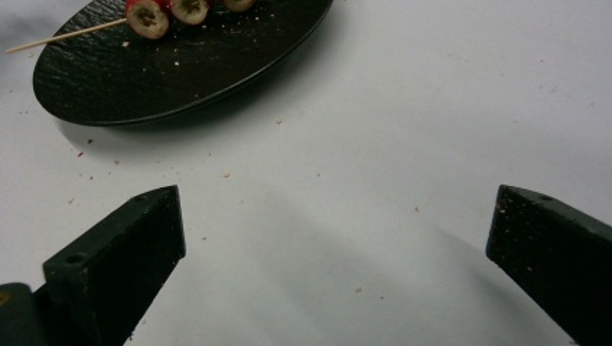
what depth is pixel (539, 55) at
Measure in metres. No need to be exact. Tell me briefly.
0.16 metres or so.
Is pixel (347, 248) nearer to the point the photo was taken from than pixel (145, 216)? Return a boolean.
false
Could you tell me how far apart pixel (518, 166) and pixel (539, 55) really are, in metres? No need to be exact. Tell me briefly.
0.07 metres
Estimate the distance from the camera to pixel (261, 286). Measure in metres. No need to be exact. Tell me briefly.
About 0.12 metres from the camera.
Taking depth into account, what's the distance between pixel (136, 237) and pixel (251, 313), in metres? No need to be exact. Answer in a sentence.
That's roughly 0.06 metres.
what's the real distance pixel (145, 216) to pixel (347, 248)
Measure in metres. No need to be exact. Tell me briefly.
roughly 0.07 metres
